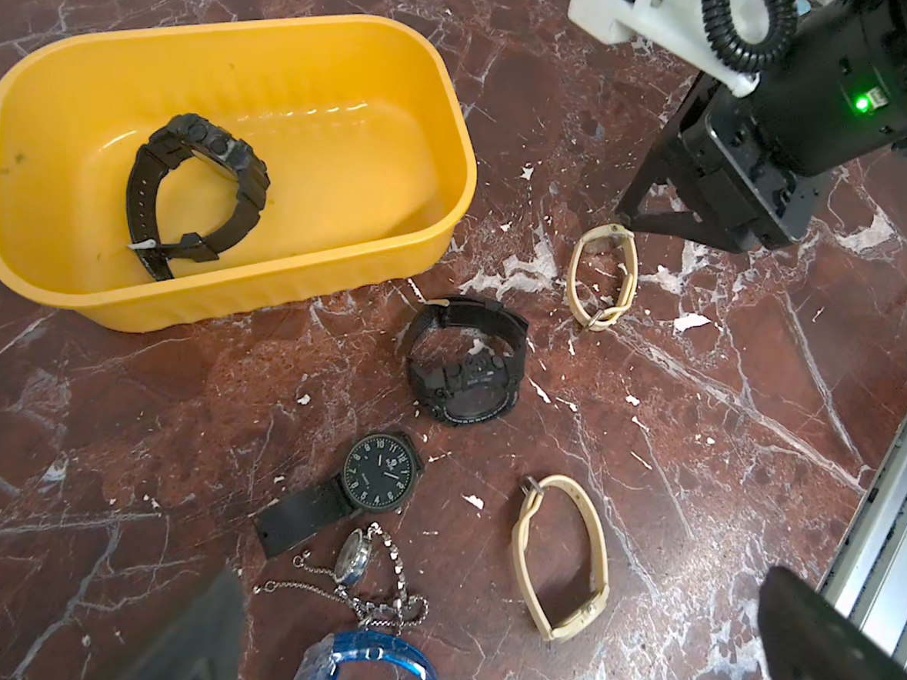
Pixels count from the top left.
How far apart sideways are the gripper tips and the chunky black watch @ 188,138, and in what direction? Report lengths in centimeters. 18.2 cm to the left
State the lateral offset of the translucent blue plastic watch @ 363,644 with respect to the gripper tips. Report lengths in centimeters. 6.6 cm to the left
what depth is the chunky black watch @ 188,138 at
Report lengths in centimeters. 29.7 cm
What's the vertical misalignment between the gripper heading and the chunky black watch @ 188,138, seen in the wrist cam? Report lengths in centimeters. 3.3 cm up
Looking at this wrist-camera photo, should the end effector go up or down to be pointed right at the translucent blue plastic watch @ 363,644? down
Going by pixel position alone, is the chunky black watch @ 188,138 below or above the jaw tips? above
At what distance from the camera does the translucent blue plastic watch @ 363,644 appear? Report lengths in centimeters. 23.8 cm
